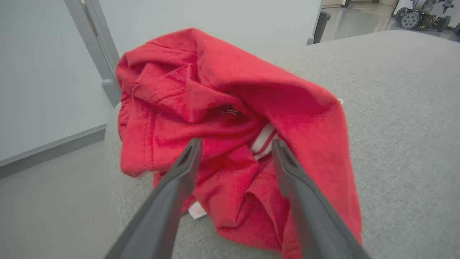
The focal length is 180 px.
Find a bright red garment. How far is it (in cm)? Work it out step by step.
Pixel: (206, 92)
Endpoints: (209, 216), (278, 67)
Size in pixels = sqrt((278 - 209)^2 + (216 - 67)^2) = 164 px
Real size: about 10.9 cm
Depth = focal length * real size / size in pixels = 180 * 10.9 / 164 = 12.0 cm
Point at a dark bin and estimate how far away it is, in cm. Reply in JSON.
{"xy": [325, 16], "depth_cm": 99.3}
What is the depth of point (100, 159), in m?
0.62
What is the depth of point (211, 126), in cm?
12.2
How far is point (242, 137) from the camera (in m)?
0.13
